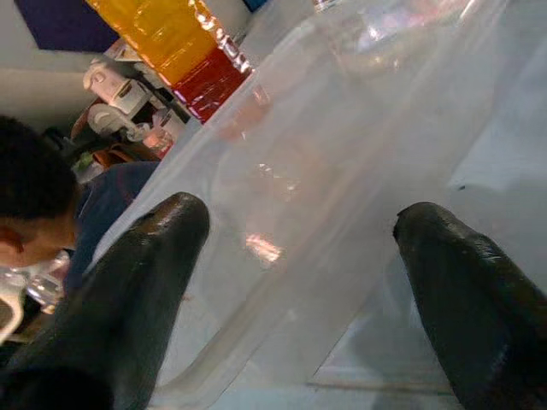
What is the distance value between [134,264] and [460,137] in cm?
11.8

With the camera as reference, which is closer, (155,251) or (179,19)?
(155,251)

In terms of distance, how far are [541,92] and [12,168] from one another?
0.684 metres

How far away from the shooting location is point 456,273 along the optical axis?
0.070 meters

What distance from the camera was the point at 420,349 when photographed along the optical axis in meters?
0.086

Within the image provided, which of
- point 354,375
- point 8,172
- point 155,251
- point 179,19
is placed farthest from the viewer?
point 8,172

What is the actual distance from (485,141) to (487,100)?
0.021 m

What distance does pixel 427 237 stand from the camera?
0.081 m

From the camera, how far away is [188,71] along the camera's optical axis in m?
0.254

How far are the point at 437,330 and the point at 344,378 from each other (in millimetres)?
31

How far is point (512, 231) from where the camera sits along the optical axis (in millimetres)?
94

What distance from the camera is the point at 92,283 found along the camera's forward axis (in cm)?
6.0

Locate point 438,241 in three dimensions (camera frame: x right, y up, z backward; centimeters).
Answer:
(3.7, -0.9, -7.7)

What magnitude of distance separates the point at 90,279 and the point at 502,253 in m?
0.078

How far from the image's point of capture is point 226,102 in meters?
0.259

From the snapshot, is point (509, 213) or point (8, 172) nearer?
point (509, 213)

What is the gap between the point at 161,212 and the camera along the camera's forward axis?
0.282ft

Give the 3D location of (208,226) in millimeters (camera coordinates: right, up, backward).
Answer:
(-20, -8, -107)

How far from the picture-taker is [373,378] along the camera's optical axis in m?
0.088

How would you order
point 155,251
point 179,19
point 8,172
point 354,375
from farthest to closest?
point 8,172, point 179,19, point 354,375, point 155,251

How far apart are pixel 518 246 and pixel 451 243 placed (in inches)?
1.30

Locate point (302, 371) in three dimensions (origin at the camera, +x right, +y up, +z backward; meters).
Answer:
(0.008, -0.051, -0.102)
